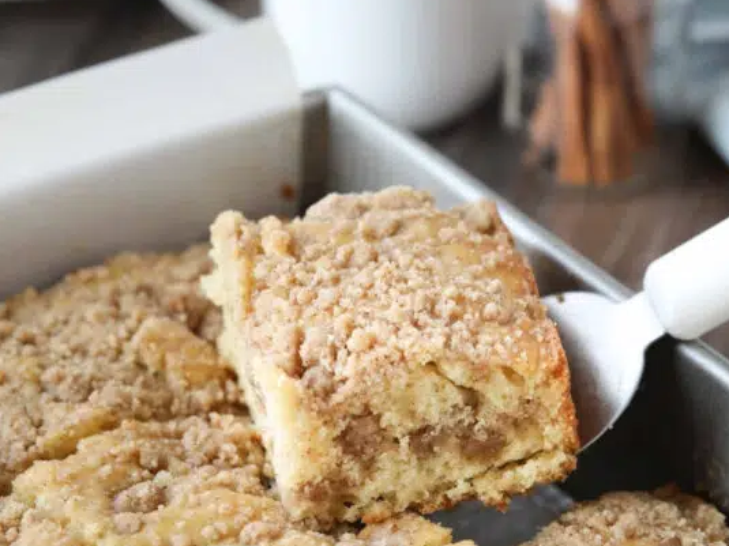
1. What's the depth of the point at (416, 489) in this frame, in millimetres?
about 510 millimetres
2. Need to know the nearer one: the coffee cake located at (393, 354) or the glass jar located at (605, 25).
the coffee cake
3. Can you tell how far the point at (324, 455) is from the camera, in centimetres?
about 49.4 centimetres
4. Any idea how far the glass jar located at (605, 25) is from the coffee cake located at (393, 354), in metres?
about 0.204 metres
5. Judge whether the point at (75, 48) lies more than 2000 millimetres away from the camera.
no
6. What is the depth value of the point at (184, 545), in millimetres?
about 488 millimetres
